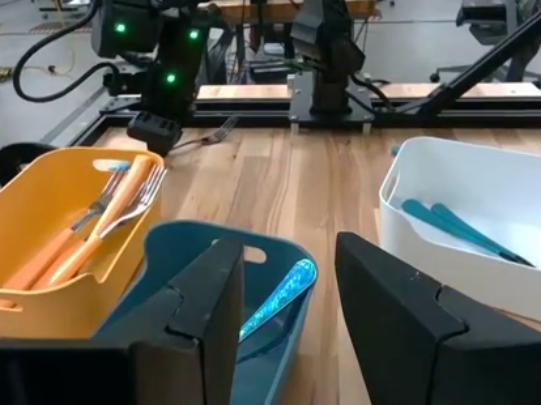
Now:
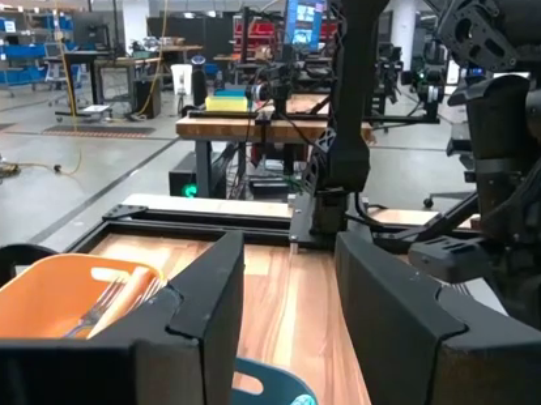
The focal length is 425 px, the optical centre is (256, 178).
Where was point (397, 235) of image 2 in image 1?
[399, 109]
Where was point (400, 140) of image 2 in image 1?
[407, 12]
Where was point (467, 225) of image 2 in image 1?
[470, 94]
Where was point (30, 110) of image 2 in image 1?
[12, 8]
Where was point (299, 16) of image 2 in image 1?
out of view
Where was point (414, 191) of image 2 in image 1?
[421, 66]
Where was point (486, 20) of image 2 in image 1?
moved
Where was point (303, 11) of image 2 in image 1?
out of view
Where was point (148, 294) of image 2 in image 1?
[150, 180]
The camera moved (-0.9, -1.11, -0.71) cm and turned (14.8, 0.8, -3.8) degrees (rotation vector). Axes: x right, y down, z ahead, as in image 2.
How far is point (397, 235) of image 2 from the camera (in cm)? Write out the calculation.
Match in image 1: (399, 109)
Lens distortion: small
With the camera's turn undone = (399, 109) rotated by (-14.8, -0.8, 3.8) degrees = (392, 229)
Disparity in y = 229 − 235 = -6 px, too small to triangulate
Estimated depth ≈ 65.1 cm
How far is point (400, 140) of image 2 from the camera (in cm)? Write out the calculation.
Match in image 1: (407, 12)
Lens distortion: small
With the camera's turn undone = (407, 12) rotated by (-14.8, -0.8, 3.8) degrees = (398, 139)
Disparity in x = 398 − 400 = -2 px, too small to triangulate
Estimated depth ≈ 444.1 cm
